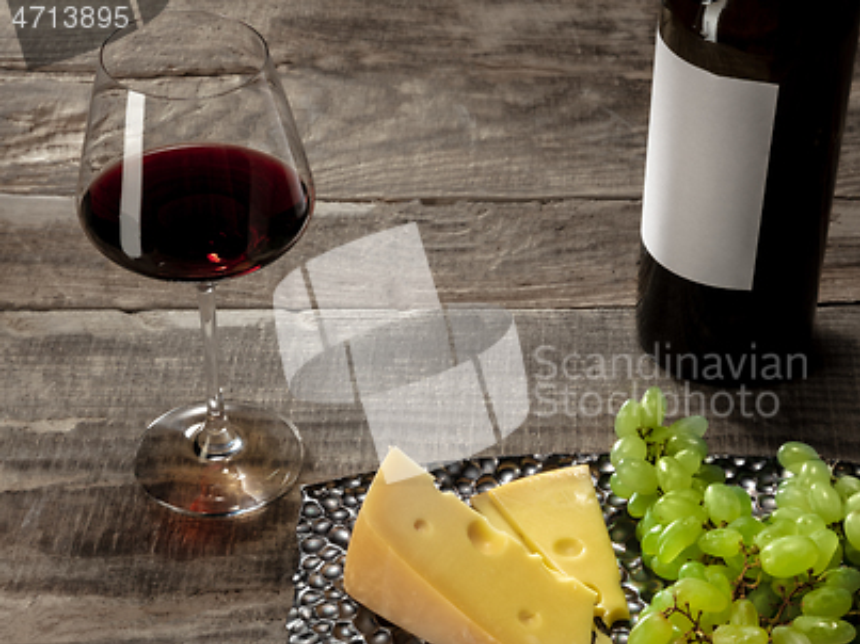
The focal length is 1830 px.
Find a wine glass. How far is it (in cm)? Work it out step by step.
Location: (197, 224)
Opposite edges: (180, 15), (223, 514)
Size in pixels = sqrt((223 - 180)^2 + (514 - 15)^2) = 501 px
True size: about 19.7 cm
Depth = focal length * true size / size in pixels = 1830 * 19.7 / 501 = 72.0 cm
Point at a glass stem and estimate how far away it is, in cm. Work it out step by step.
Location: (216, 408)
Opposite edges: (205, 284), (218, 457)
Size in pixels = sqrt((218 - 205)^2 + (457 - 284)^2) = 173 px
True size: about 7.6 cm
Depth = focal length * true size / size in pixels = 1830 * 7.6 / 173 = 80.4 cm
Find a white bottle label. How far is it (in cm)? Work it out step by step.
Location: (705, 171)
Opposite edges: (701, 69), (707, 284)
Size in pixels = sqrt((707 - 701)^2 + (284 - 69)^2) = 215 px
True size: about 9.1 cm
Depth = focal length * true size / size in pixels = 1830 * 9.1 / 215 = 77.5 cm
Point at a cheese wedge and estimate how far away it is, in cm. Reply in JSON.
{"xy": [468, 585], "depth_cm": 69.1}
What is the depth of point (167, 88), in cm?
71.2
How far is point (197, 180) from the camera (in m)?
0.715
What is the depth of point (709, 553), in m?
0.697
